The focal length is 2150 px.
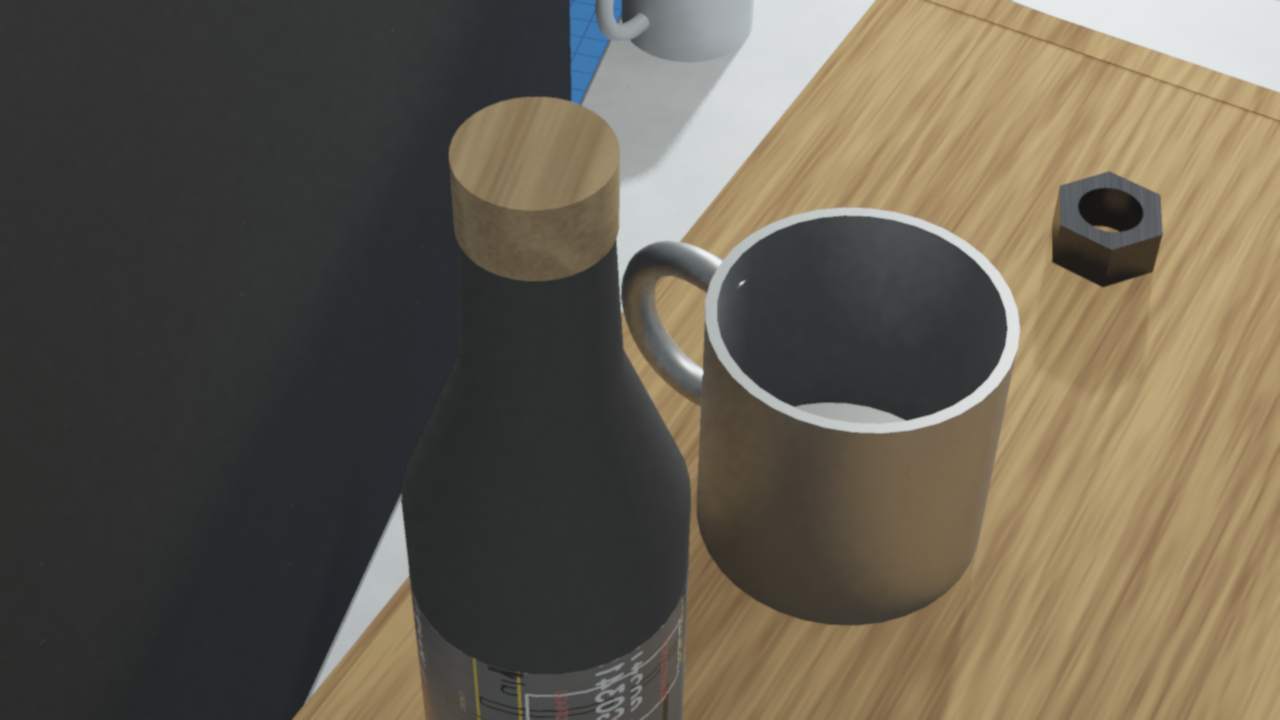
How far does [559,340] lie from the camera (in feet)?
1.281

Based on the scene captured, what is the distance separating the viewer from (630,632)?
439mm

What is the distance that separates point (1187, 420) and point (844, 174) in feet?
0.476

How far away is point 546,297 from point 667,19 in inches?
33.60

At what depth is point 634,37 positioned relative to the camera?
1223 millimetres

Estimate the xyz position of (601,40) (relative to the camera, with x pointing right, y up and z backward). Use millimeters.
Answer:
(-41, 337, -2265)

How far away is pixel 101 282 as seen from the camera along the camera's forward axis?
820 mm

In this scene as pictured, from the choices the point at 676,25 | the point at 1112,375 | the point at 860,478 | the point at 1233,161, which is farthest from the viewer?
the point at 676,25

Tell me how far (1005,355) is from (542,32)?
0.880 metres

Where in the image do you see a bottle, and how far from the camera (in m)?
[545, 450], 0.407 m

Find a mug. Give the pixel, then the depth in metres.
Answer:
(845, 356), 0.627 metres

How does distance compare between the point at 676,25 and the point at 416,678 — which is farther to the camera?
the point at 676,25

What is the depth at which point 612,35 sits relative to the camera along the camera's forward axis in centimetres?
120.4

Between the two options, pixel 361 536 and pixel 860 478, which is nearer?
pixel 860 478

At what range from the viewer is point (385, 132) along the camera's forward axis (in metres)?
1.118

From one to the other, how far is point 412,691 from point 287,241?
18.47 inches

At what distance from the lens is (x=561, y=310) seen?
0.385m

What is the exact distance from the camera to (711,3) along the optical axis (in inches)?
47.53

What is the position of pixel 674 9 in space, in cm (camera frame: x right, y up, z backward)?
(1.9, 19.7, -120.9)
